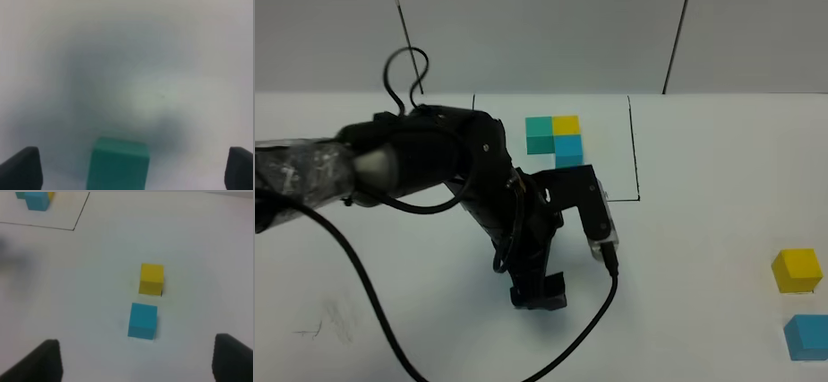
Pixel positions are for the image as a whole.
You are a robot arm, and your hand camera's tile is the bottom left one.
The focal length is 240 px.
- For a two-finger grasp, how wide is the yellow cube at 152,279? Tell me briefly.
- Best guess: 0.041 m.
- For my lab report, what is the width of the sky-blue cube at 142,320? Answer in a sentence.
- It measures about 0.040 m.
